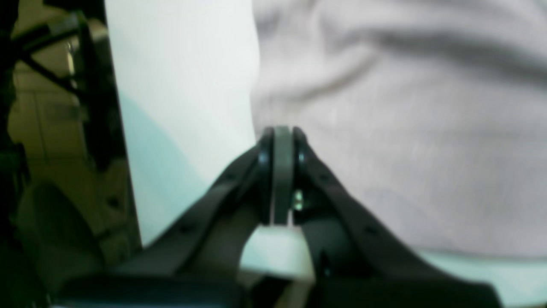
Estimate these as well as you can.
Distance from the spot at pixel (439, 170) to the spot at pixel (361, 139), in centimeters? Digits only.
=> 5.3
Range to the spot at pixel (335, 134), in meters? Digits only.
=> 0.181
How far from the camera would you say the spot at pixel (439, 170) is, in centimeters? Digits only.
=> 15.3
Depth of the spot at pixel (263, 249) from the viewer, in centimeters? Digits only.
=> 21.7
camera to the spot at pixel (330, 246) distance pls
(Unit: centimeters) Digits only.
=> 7.5
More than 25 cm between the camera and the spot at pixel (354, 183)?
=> no
